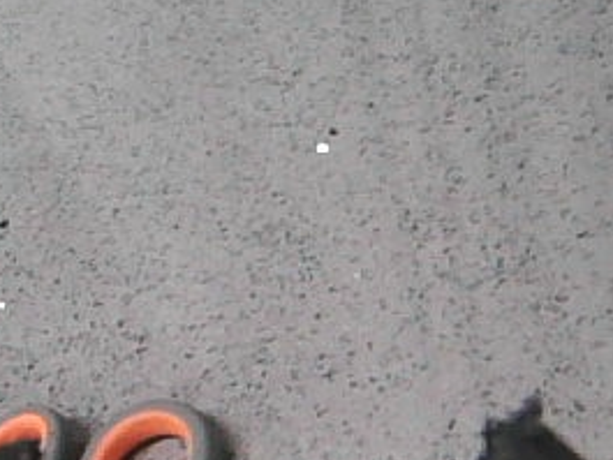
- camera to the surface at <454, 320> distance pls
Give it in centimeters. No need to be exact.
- 31 cm
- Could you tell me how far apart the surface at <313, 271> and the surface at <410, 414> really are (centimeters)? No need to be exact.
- 6 cm
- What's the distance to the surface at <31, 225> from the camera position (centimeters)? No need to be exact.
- 40 cm
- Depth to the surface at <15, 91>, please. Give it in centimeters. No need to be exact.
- 47 cm
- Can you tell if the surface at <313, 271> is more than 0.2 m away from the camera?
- yep
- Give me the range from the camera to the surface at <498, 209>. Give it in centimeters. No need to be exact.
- 34 cm
